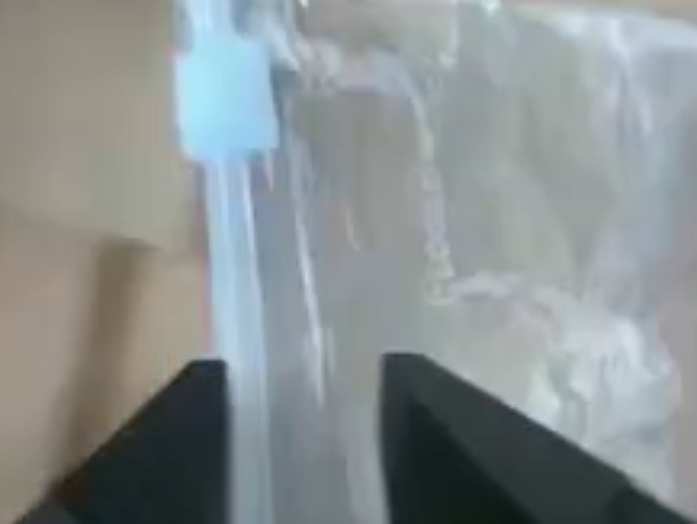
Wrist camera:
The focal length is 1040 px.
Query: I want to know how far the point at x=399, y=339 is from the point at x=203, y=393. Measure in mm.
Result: 42mm
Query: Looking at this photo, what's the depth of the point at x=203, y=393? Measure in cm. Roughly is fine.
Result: 9cm
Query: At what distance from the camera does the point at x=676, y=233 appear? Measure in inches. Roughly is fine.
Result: 6in
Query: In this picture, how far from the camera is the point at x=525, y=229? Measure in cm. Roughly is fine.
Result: 14cm
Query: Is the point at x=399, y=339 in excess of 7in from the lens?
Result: no
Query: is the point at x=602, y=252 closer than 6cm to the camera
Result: no
